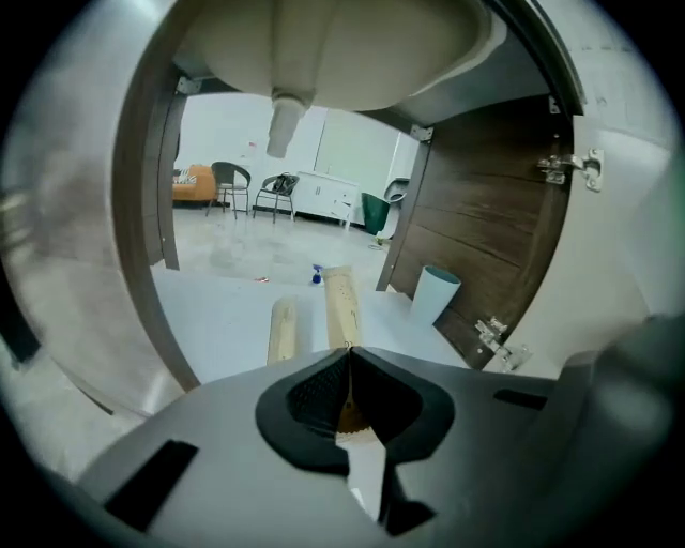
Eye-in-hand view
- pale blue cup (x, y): column 435, row 293
